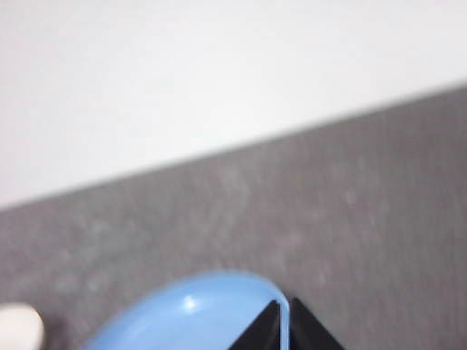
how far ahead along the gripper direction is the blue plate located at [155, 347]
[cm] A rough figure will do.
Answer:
19 centimeters
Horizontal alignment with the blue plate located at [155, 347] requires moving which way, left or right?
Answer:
left
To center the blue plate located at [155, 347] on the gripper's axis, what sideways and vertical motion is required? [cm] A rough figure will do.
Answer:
left 11 centimeters, down 16 centimeters
